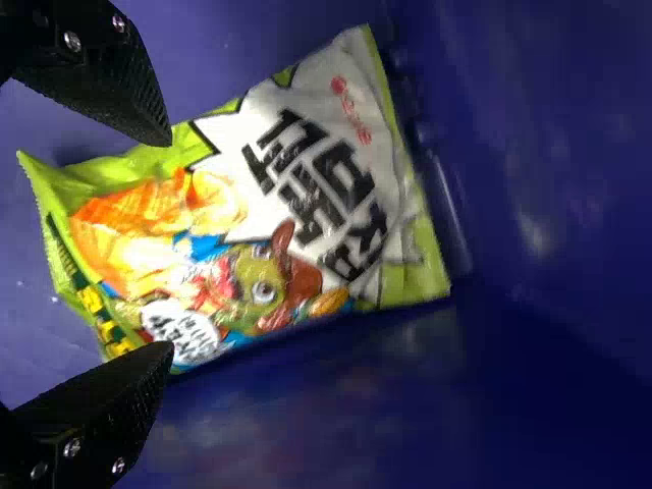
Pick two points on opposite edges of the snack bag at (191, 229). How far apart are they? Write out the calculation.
Real span ≈ 22.6 cm
Endpoints: (51, 276), (410, 158)
Apparent span = √((410 − 51)² + (276 − 158)²) = 378 px
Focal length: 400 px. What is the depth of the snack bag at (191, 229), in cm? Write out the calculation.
Depth = focal length × real span ÷ apparent span = 400 × 22.6 ÷ 378 = 23.9 cm
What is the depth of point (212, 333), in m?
0.229
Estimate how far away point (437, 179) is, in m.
0.254
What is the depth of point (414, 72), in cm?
24.2
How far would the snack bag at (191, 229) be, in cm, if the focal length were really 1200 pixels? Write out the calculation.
Depth = focal length × real span ÷ apparent span = 1200 × 22.6 ÷ 378 = 71.7 cm
